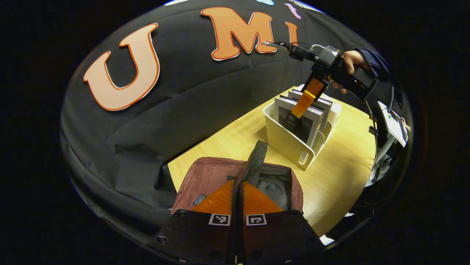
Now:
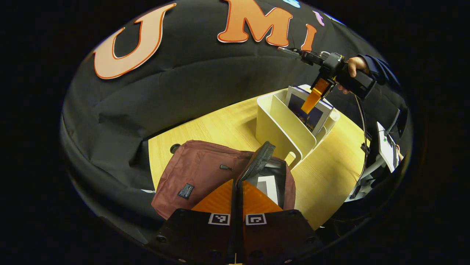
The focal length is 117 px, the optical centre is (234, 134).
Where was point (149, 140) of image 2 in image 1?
[168, 164]
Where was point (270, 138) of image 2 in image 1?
[281, 142]
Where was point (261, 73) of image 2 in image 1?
[259, 83]
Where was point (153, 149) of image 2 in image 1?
[174, 172]
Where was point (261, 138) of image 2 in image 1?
[273, 144]
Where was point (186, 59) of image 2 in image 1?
[188, 83]
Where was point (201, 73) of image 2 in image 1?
[206, 94]
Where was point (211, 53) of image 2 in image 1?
[210, 74]
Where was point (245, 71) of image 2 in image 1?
[245, 84]
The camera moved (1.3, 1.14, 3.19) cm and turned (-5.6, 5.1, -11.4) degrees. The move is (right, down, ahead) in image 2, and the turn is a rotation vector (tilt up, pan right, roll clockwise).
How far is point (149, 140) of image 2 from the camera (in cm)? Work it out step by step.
Match in image 1: (168, 164)
Lens distortion: too large to triangulate
Depth by eye: about 48.9 cm
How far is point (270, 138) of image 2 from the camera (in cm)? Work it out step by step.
Match in image 1: (281, 142)
Lens distortion: small
With the camera's turn undone = (281, 142) rotated by (5.6, -5.1, 11.4) degrees = (268, 138)
Shift in x = 268 - 270 = -2 px, too small to triangulate
Depth by eye: about 38.1 cm
